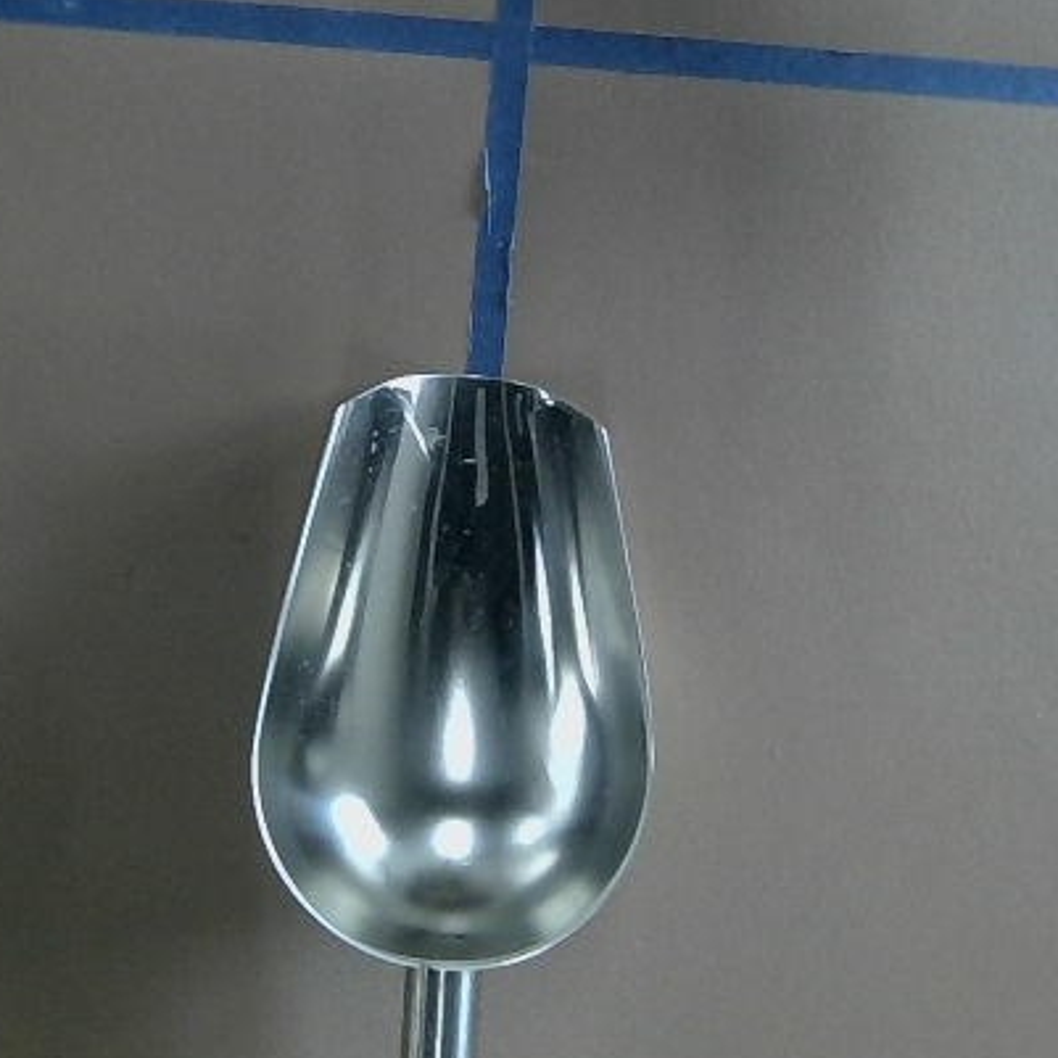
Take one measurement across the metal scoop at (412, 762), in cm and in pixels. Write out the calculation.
Actual size ~ 9.9 cm
Endpoints: (256, 731), (641, 808)
Size in pixels = sqrt((641 - 256)**2 + (808 - 731)**2) = 393 px
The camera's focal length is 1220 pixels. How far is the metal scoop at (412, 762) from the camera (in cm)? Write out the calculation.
Depth = focal length * actual size / size in pixels = 1220 * 9.9 / 393 = 30.7 cm
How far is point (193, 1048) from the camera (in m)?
0.341
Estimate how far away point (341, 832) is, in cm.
30.4
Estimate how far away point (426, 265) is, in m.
0.331
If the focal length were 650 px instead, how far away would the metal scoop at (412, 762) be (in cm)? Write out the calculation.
Depth = focal length * actual size / size in pixels = 650 * 9.9 / 393 = 16.4 cm
